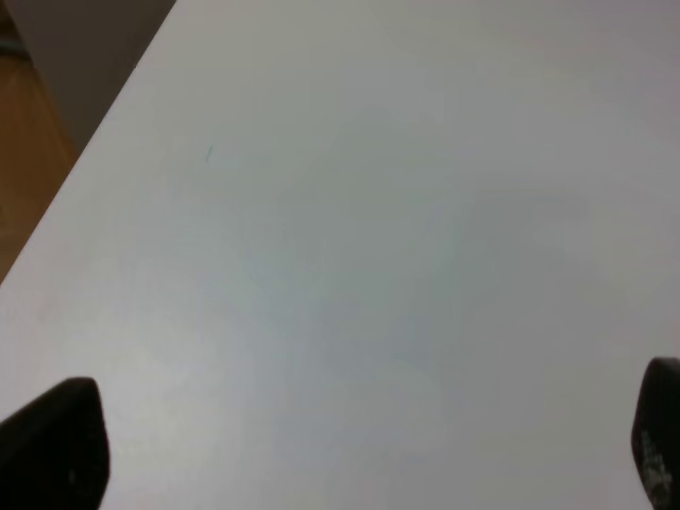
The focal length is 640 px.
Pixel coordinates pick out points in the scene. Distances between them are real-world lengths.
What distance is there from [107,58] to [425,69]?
0.608 meters

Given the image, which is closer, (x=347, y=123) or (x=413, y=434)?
(x=413, y=434)

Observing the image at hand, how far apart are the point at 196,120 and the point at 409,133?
0.154 m

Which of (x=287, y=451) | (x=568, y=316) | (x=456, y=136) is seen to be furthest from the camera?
(x=456, y=136)

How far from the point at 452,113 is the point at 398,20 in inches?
4.13

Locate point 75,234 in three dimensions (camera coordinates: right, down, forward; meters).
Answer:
(-0.166, -0.011, 0.410)

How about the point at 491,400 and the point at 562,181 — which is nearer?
the point at 491,400

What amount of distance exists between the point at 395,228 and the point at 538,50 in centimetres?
21.3

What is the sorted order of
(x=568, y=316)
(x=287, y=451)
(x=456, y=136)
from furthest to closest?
1. (x=456, y=136)
2. (x=568, y=316)
3. (x=287, y=451)

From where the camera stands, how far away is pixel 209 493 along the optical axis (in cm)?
33.5

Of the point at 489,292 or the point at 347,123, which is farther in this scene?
the point at 347,123

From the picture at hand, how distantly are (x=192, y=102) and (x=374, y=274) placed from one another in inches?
7.45

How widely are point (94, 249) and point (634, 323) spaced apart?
1.104 feet

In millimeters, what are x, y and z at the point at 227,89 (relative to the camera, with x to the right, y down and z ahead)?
(-82, -120, 479)

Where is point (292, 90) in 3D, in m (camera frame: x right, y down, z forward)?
(-0.035, -0.120, 0.483)

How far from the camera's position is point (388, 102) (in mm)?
483

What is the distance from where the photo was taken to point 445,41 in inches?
20.53

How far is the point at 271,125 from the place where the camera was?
0.465 meters

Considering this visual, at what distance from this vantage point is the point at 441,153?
46.1 centimetres

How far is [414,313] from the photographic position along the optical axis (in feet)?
1.294

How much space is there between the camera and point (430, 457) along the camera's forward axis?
1.149ft

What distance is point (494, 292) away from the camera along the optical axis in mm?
405

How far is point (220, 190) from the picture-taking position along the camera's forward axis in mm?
433
